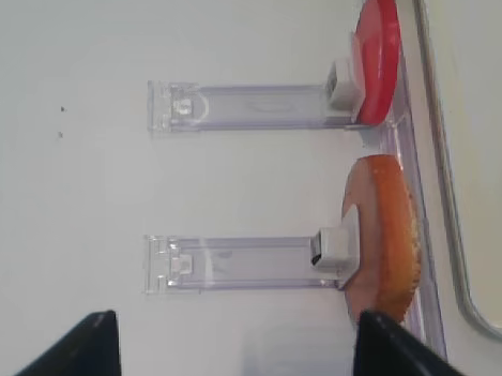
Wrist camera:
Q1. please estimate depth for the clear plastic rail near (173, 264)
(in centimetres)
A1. 34.2cm

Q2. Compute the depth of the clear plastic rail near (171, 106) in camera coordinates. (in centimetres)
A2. 37.9cm

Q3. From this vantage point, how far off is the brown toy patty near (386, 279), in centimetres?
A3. 25.2cm

